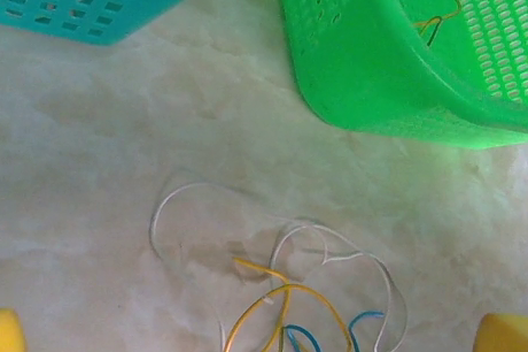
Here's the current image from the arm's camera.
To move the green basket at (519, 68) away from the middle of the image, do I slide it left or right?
Right.
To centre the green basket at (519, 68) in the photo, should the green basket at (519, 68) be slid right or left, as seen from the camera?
Left.
